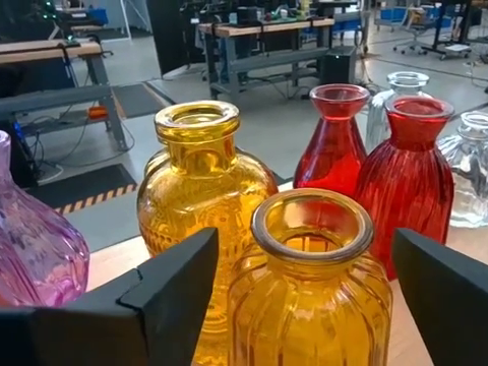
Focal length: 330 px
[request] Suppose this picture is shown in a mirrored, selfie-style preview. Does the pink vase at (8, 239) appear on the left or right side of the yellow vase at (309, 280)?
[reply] right
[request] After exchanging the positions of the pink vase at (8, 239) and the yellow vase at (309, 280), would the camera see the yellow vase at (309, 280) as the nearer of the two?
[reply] no
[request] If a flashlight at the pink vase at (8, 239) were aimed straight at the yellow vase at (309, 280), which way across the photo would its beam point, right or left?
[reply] right
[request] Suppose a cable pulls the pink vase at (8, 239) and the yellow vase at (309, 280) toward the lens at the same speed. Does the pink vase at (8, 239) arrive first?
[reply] no
